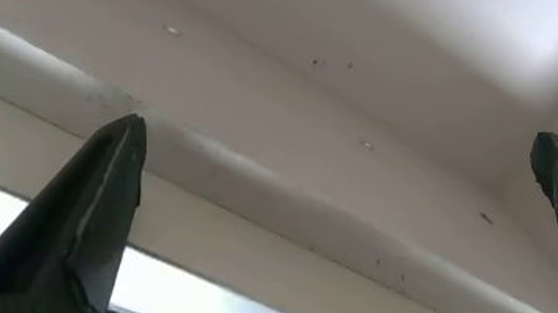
(1) Tell me the distance from the camera to the spot at x=468, y=147. Answer in a sentence.
Solution: The camera is separated from the spot at x=468, y=147 by 11.9 inches.
(2) depth from camera for the spot at x=320, y=24
Answer in a sentence.
Solution: Measured from the camera, the spot at x=320, y=24 is 10.7 inches away.
(3) Is the gap between the camera and the spot at x=301, y=24 smaller than 7 inches?
Solution: no
(4) How far back from the lens is the spot at x=413, y=87? Answer in a sentence.
Solution: The spot at x=413, y=87 sits 11.3 inches from the camera.
(5) What's the distance to the spot at x=522, y=10 from the camera position? Answer in a sentence.
Solution: By my estimate, the spot at x=522, y=10 is 10.5 inches from the camera.
